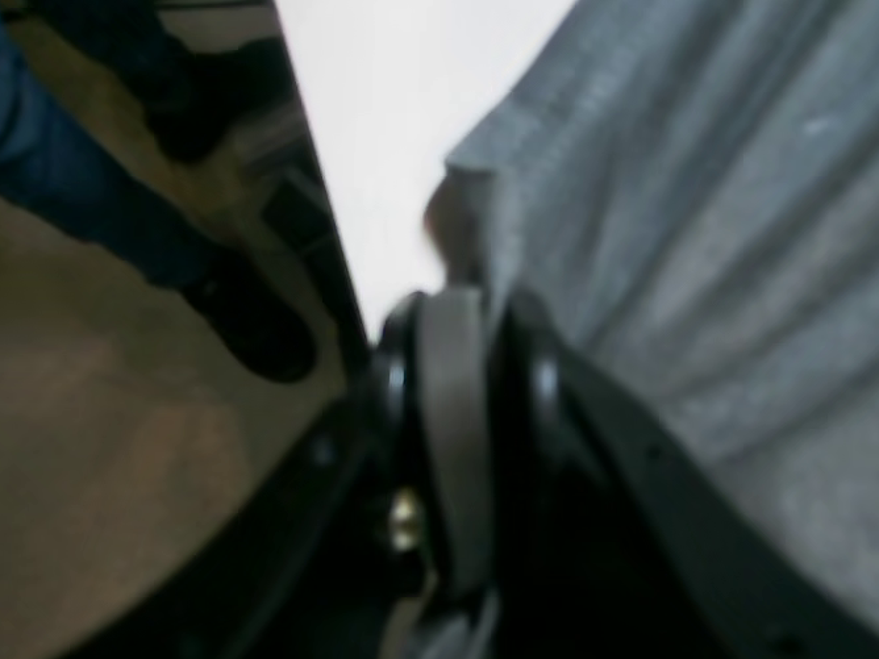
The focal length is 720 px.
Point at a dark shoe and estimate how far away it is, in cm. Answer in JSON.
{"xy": [254, 320], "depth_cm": 93.5}
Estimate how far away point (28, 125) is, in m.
0.61
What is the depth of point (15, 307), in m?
1.10
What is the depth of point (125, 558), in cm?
97.9
